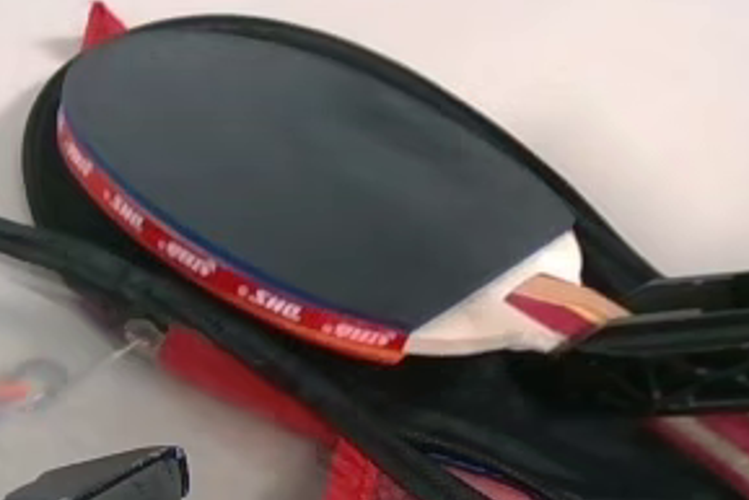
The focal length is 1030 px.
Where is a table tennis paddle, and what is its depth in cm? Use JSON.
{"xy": [449, 255], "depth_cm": 27.7}
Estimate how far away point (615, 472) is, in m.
0.27
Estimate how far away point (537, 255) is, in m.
0.29
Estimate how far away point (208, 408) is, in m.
0.24
